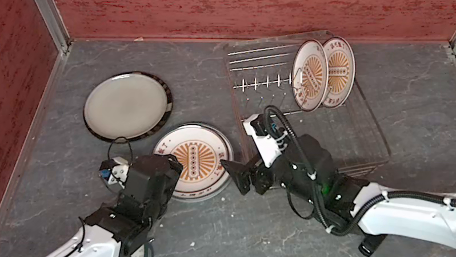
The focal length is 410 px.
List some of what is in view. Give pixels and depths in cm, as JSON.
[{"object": "dark rimmed cream plate", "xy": [123, 107], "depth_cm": 105.6}, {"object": "white grey line plate", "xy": [130, 106], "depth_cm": 105.7}]
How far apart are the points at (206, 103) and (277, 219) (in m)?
0.36
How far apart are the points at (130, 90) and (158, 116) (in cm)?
11.9
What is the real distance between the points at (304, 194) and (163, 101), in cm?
50.1
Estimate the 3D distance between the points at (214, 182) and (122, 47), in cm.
54.6
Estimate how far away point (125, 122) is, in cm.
102.8
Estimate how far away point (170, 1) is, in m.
1.17
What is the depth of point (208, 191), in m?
0.91
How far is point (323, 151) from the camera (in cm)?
65.1
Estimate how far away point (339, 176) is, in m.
0.70
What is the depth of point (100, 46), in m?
1.24
